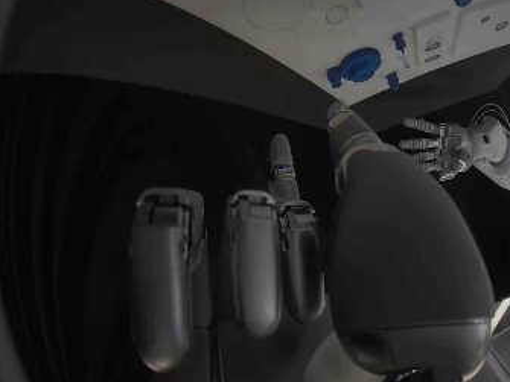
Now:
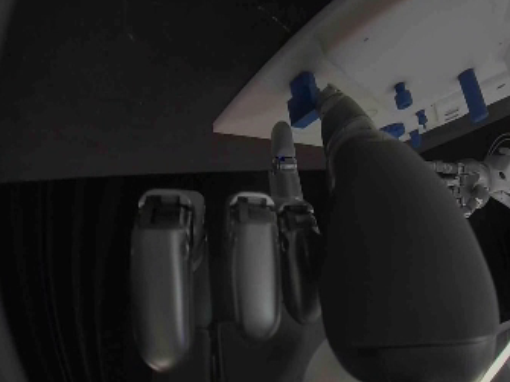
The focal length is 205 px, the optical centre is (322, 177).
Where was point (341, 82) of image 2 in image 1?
out of view
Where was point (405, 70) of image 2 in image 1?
out of view
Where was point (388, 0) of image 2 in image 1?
out of view
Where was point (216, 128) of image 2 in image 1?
out of view
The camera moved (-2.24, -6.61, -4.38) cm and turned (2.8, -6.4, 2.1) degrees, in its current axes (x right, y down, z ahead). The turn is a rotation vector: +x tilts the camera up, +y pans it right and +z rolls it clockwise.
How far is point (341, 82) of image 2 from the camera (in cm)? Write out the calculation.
Same point in image 1: out of view, so can't triangulate
Estimated depth ≈ 15.5 cm
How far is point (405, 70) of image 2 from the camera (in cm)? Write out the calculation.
Same point in image 1: out of view, so can't triangulate
Estimated depth ≈ 13.2 cm
